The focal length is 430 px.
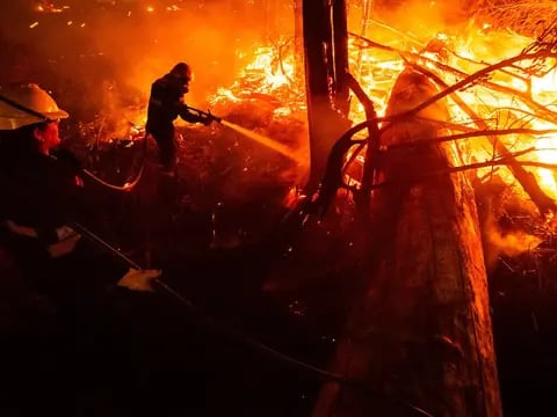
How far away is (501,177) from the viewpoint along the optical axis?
16.2ft

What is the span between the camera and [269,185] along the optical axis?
5.57 meters

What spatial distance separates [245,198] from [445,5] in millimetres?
8030

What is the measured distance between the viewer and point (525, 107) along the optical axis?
18.1 feet

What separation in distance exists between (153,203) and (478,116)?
163 inches

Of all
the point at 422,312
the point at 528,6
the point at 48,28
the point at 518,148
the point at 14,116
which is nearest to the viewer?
the point at 422,312

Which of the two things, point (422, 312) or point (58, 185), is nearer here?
point (422, 312)

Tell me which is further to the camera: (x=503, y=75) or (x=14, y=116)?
(x=503, y=75)

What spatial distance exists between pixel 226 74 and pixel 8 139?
6.55 metres

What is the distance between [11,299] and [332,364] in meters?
3.57

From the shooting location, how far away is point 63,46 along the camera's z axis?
1087 cm

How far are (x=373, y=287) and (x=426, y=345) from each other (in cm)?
63

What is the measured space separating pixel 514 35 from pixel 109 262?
6.63m

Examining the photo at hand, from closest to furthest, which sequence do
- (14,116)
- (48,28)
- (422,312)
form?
(422,312) < (14,116) < (48,28)

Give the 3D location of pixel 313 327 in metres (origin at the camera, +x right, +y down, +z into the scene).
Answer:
(0.31, 1.05, 3.78)

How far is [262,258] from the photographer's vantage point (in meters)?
4.40

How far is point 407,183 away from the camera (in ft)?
11.5

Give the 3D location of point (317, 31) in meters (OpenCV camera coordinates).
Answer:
(0.32, -1.44, 3.50)

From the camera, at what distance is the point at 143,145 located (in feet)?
21.4

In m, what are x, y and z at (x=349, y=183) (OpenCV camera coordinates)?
(0.77, -0.27, 4.62)

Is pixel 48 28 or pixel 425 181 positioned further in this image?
pixel 48 28

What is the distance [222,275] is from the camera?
14.7 ft

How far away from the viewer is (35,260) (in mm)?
3708
